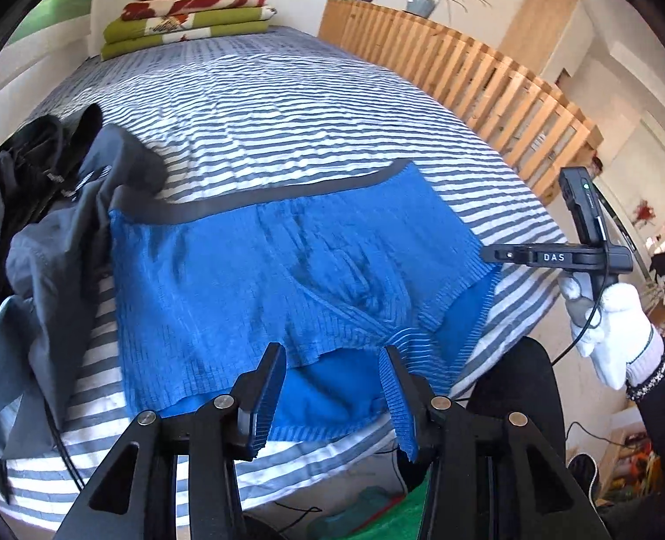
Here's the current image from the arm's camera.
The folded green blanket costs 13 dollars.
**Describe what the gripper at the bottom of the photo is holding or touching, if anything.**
One of its jaws appears to be touching the blue garment, but it's unclear whether it is gripping it.

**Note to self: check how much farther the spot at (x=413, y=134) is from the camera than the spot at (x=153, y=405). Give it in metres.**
0.340 metres

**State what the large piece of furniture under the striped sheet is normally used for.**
Sleeping or resting

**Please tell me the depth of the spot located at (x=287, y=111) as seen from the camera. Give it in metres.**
0.443 metres

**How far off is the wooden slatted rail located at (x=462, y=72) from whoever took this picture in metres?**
0.564 metres

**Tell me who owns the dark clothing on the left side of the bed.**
Can't tell from the photo

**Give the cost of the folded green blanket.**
13 dollars

